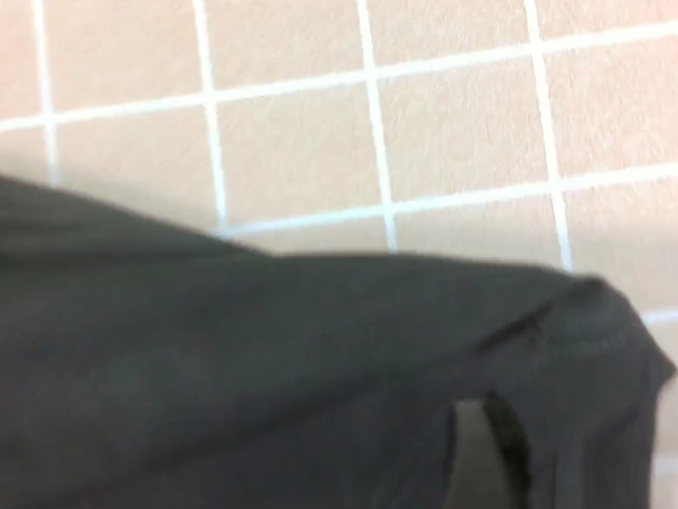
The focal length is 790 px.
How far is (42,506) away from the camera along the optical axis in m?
0.241

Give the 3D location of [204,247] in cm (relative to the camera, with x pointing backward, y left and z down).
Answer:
(-23.9, 4.1, -0.2)

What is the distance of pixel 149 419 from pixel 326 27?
0.129 m

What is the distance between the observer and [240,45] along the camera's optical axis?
0.245 metres

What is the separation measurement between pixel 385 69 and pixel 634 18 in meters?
0.075

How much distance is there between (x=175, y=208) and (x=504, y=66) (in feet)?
0.357

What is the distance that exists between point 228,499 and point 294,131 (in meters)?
0.113

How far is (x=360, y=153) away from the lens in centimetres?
23.9

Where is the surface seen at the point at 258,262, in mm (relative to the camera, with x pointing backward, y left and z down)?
(-236, 24, 2)

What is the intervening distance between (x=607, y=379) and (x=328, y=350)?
0.080m

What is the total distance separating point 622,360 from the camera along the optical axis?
0.737ft

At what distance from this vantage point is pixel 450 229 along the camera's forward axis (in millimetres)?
234

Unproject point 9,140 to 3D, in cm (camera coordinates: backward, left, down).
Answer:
(-24.9, 10.3, -3.6)

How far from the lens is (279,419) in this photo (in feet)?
0.761

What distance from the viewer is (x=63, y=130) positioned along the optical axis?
0.247m

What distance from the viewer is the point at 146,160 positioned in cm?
24.4

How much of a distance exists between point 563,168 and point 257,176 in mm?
92

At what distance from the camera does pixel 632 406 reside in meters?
0.224
